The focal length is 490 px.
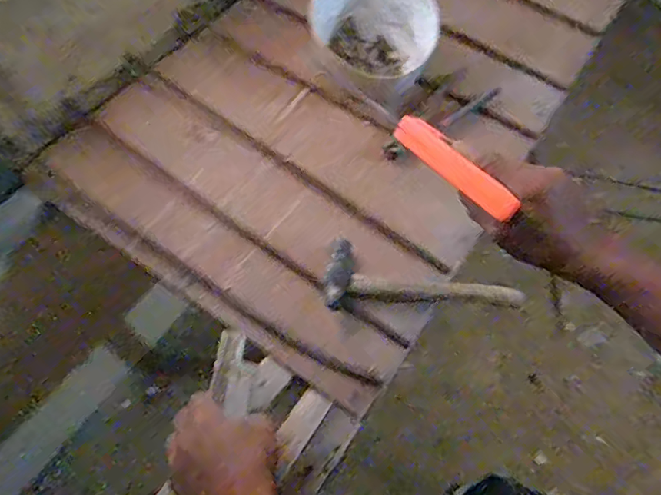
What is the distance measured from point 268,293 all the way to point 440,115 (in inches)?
16.10

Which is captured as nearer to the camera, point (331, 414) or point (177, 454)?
point (177, 454)

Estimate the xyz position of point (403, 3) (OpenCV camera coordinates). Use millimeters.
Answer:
(116, -391, 779)

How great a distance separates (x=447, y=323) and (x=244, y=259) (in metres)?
0.266

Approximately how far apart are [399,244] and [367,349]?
5.79 inches

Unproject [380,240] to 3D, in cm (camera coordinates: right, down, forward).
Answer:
(6.5, -0.9, 63.7)

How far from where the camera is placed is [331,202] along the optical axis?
0.657m

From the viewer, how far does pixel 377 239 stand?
2.095ft

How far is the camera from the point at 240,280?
0.610 m

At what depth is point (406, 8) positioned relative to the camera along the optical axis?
781 millimetres

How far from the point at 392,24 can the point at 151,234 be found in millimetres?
512

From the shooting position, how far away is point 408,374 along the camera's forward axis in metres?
0.567

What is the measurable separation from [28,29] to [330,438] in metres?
0.635

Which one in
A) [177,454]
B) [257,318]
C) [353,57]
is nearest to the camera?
[177,454]

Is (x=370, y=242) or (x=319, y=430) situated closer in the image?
(x=319, y=430)

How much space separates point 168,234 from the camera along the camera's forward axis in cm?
62.6

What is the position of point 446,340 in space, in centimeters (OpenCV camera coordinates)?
(13.9, 11.1, 58.3)

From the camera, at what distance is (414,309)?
1.958 ft

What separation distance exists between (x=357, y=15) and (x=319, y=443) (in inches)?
25.62

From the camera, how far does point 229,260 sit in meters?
0.621

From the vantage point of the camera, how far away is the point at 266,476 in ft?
1.606

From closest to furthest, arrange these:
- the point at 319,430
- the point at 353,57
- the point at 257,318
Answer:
the point at 319,430 < the point at 257,318 < the point at 353,57
